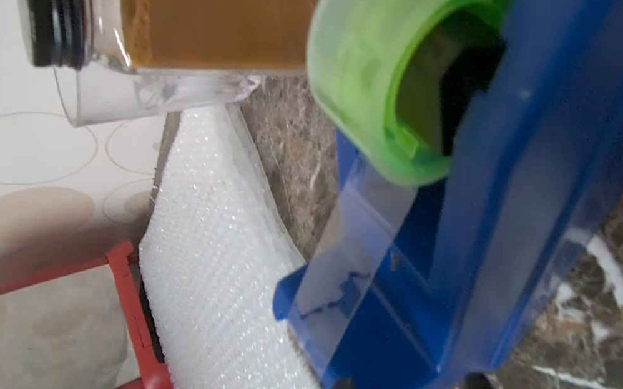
(1) Between point x=456, y=245 and point x=313, y=237, what's closest to the camera?
Solution: Point x=456, y=245.
(2) How far back from the lens is point x=271, y=63?
Solution: 7.5 inches.
(3) Find the distance between point x=32, y=196 and the camera.
Solution: 21.1 inches.
